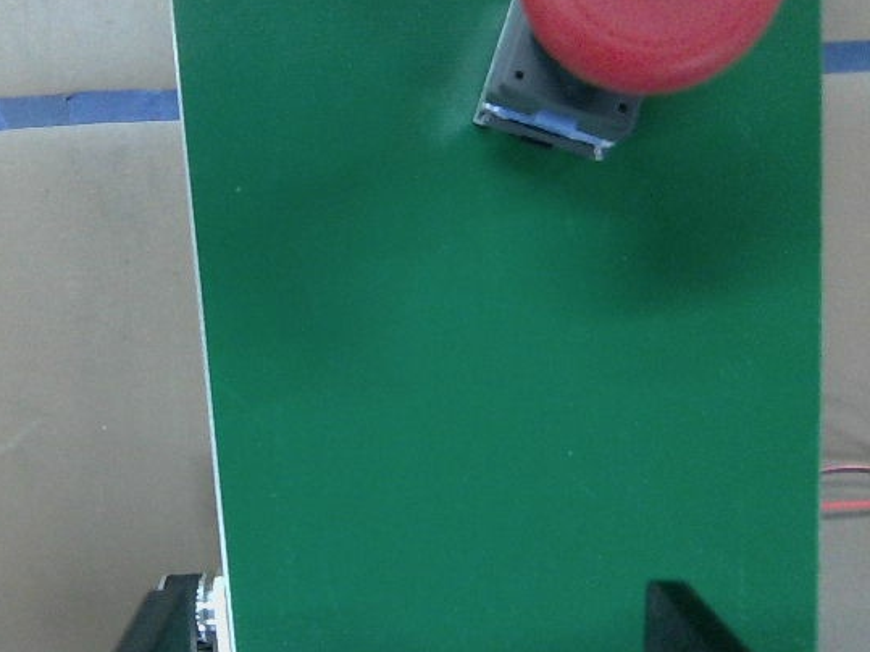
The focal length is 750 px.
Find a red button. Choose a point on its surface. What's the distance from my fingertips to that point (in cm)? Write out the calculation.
Where the fingertips would meet: at (411, 601), depth ≈ 16.0 cm
Red button: at (638, 16), depth ≈ 11.8 cm
Forward = object depth − fingertip depth = 11.8 − 16.0 = -4.2 cm
Right of the fingertips ≈ 3.3 cm
Down from the fingertips ≈ -10.7 cm
Distance = √(forward² + right² + down²) = √((-4.2)² + 3.3² + (-10.7)²) = 12.0 cm
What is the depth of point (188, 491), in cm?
26.2
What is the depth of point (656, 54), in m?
0.119
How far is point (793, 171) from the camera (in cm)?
17.6
